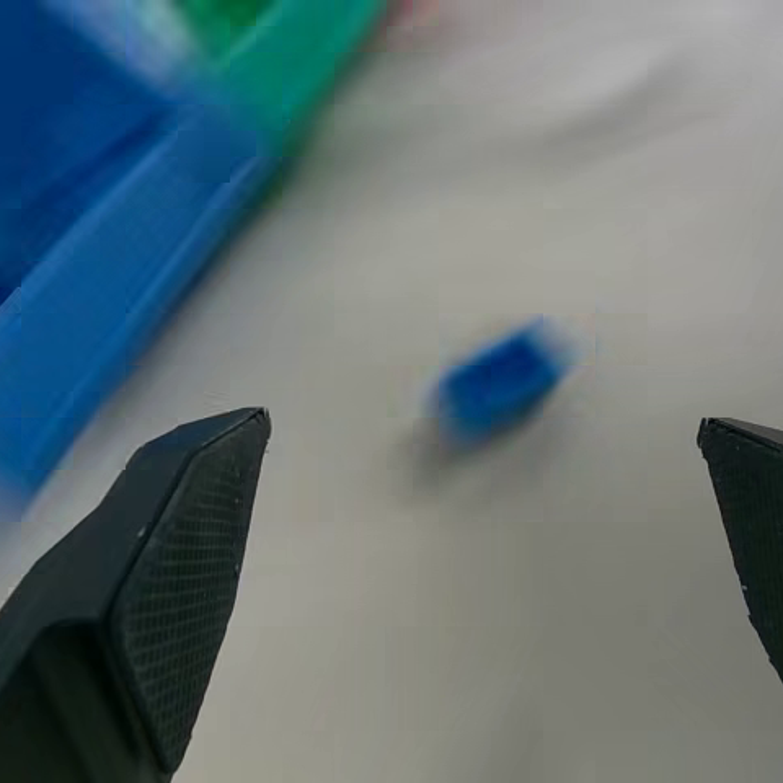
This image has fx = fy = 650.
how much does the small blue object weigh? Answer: Can't tell its weight from a photo.
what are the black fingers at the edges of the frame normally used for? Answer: They're used for grasping and holding objects.
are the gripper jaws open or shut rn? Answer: open, nothing held
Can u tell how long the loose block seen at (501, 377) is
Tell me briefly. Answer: About 3.9 centimeters, I think.
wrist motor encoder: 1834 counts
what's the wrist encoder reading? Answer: The wrist motor encoder reads 1834 counts.
